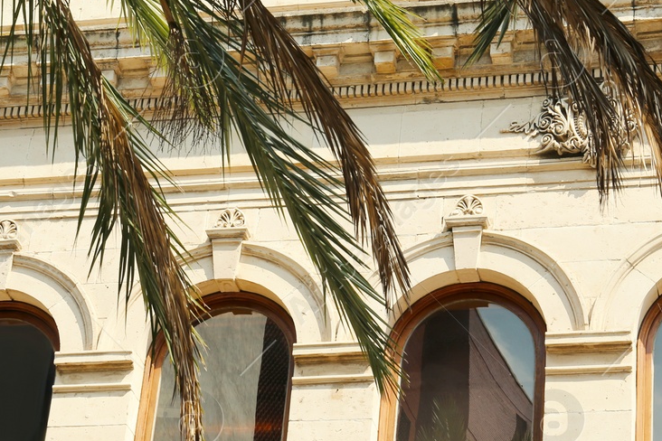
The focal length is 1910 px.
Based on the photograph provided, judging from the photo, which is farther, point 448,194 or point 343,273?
point 448,194

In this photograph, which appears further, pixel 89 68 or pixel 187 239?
pixel 187 239

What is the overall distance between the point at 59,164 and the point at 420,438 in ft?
12.3

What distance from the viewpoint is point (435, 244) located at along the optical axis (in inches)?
547

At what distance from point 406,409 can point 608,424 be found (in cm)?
153

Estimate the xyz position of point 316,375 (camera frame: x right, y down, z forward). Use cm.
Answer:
(-10, 110, 1352)

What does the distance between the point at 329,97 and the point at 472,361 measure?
4245 millimetres

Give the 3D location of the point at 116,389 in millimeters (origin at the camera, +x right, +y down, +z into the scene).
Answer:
(-1548, 1223, 13809)

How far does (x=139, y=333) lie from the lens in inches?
556

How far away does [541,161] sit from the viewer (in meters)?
14.0

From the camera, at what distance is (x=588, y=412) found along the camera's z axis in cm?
1287

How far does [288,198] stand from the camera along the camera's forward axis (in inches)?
385

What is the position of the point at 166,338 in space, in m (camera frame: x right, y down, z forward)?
(-0.88, 0.63, 10.27)

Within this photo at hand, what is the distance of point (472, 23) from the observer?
14213 mm

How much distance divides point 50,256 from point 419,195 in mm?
2865

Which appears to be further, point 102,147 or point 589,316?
point 589,316

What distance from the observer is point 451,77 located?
14471mm

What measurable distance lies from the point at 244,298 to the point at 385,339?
13.5 ft

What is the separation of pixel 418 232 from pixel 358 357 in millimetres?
1093

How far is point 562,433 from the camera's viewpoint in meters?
12.8

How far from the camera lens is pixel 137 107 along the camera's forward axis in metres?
15.0
